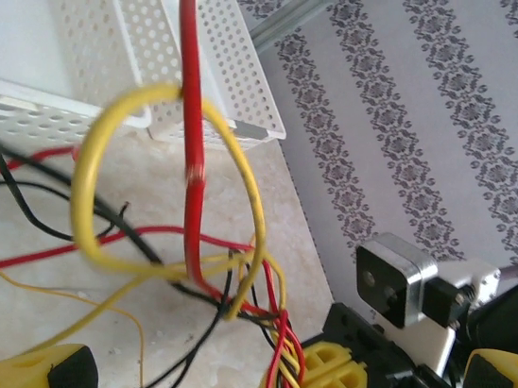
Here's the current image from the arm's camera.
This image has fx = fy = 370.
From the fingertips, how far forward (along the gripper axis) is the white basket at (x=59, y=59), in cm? 31.8
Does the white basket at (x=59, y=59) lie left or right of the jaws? left
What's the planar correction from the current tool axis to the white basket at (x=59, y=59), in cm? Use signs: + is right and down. -21.1, -6.4
